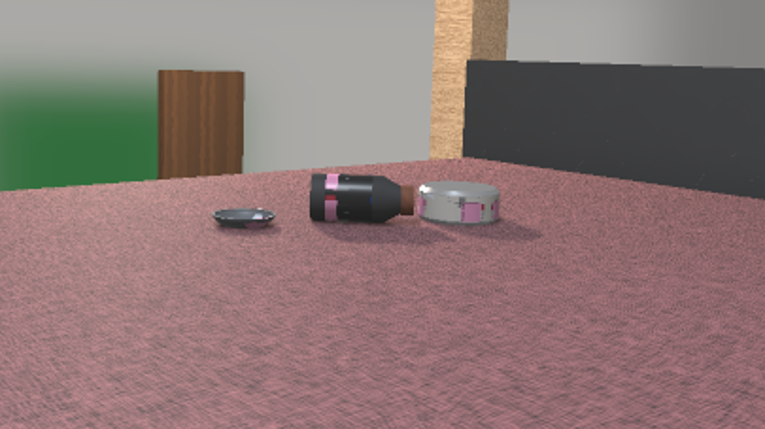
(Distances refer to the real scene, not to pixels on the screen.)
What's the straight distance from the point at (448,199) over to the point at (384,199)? 0.069 m.
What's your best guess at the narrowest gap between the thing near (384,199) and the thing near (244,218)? 0.034 m.
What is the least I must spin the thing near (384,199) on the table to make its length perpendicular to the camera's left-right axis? 89°.
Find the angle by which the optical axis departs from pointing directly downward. 80°.
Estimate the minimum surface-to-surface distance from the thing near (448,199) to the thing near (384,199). 0.012 m.
